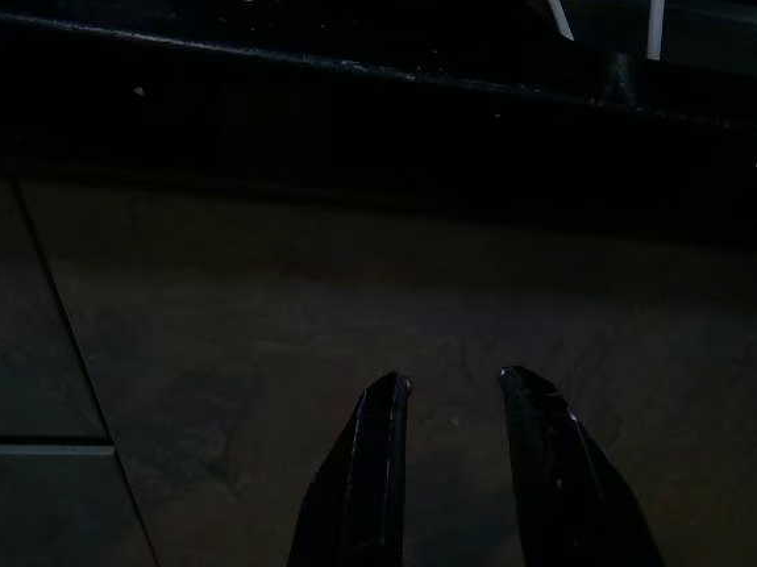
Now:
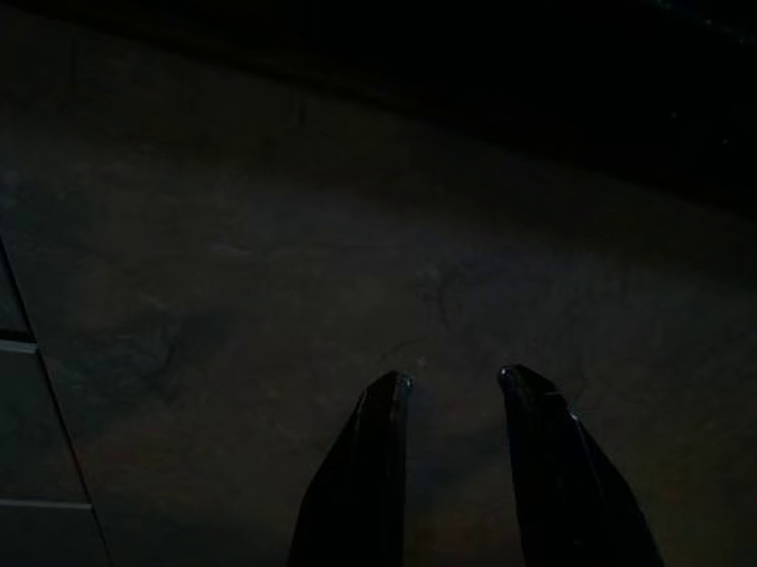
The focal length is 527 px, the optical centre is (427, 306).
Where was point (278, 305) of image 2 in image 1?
[318, 387]
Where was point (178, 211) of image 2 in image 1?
[223, 317]
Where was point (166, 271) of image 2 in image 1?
[218, 370]
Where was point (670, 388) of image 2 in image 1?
[705, 418]
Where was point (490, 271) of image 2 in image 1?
[504, 332]
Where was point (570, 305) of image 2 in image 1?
[586, 353]
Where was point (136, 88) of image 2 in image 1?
[181, 226]
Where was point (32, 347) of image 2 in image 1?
[110, 450]
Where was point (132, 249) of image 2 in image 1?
[188, 354]
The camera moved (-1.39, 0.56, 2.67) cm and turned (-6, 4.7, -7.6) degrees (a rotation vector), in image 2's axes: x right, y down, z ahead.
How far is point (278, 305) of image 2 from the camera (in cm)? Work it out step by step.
Same point in image 1: (318, 387)
Lens distortion: small
Corrected for the turn = (318, 387) rotated by (6, -4.7, 7.6) degrees = (267, 314)
Shift in x = 267 - 278 = -11 px
Pixels from centre = 267 - 427 = -160 px
Depth = (focal length * move right - pixels from centre * move ahead) / shift = (527 * (-1.39) - (-160) * 2.67) / (-11) = (-732.53 - (-427.2)) / (-11) = -305.33 / (-11) = 27.8 cm
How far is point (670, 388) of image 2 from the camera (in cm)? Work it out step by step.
Same point in image 1: (705, 418)
Lens distortion: small
Corrected for the turn = (705, 418) rotated by (6, -4.7, 7.6) degrees = (635, 389)
Shift in x = 635 - 670 = -35 px
Pixels from centre = 635 - 427 = 208 px
Depth = (focal length * move right - pixels from centre * move ahead) / shift = (527 * (-1.39) - 208 * 2.67) / (-35) = (-732.53 - 555.36) / (-35) = -1287.89 / (-35) = 36.8 cm
